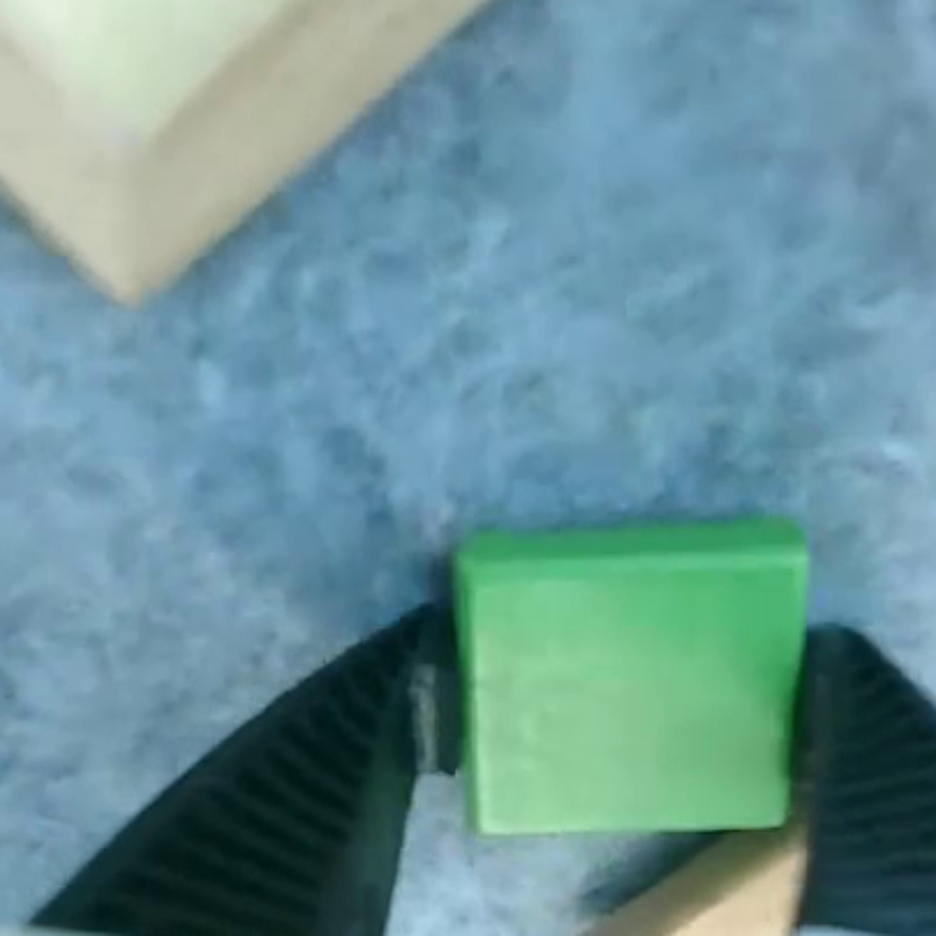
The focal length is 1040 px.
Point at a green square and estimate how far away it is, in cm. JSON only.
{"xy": [632, 655], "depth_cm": 10.0}
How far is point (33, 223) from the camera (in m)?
0.091
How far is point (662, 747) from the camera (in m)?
0.105
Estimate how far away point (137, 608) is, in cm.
10.9
